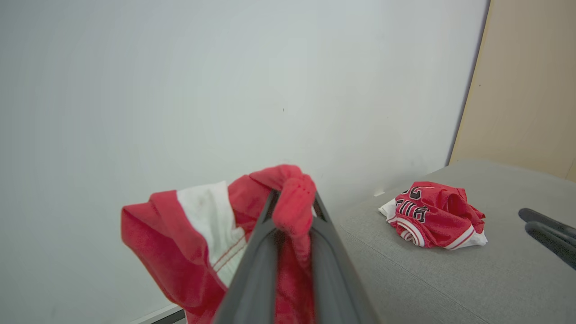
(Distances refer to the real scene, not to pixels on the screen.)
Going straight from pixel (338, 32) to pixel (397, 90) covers 41.2 centimeters.
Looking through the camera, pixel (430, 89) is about 107.5 centimeters away.
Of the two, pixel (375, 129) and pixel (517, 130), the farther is pixel (517, 130).
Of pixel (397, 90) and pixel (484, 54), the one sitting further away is pixel (484, 54).
